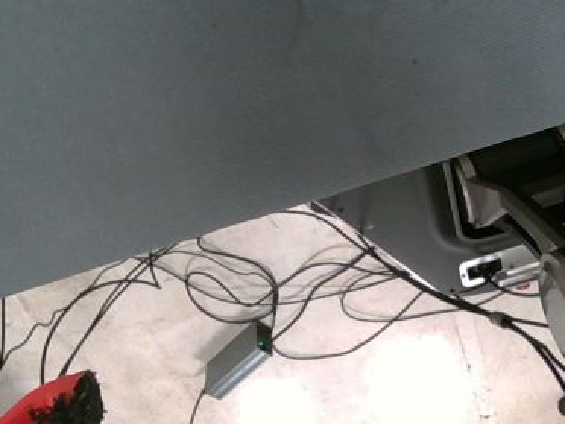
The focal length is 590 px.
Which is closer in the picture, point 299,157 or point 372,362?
point 299,157

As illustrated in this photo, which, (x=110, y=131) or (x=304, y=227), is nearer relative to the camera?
(x=110, y=131)

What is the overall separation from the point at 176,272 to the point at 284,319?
28.8 centimetres

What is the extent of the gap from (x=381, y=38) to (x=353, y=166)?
4.8cm

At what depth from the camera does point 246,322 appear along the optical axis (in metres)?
1.432

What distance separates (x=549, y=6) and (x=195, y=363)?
1.415 meters

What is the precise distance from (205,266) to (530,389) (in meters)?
1.003

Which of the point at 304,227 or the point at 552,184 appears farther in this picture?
the point at 304,227

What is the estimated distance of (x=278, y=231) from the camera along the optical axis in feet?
4.263

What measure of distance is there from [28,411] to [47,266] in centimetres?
17.4

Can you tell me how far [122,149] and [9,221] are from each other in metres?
0.055

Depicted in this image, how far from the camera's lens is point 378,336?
1.467 m

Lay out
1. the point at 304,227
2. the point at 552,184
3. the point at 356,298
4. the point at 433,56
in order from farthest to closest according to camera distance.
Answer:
the point at 356,298 → the point at 304,227 → the point at 552,184 → the point at 433,56

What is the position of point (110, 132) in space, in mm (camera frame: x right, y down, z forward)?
(-61, -27, 214)

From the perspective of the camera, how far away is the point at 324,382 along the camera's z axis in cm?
155.0

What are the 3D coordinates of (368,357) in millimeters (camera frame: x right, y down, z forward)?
(224, 381, 1507)

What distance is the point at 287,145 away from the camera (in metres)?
0.221

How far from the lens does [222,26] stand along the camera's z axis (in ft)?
0.648

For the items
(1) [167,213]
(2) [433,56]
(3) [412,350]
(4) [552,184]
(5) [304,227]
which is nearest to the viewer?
(2) [433,56]

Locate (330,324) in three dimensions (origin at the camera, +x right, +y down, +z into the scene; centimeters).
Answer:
(11.9, 27.9, 144.3)

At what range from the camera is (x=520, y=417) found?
5.513ft

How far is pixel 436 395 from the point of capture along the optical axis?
1.606 meters

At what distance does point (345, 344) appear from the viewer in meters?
1.482
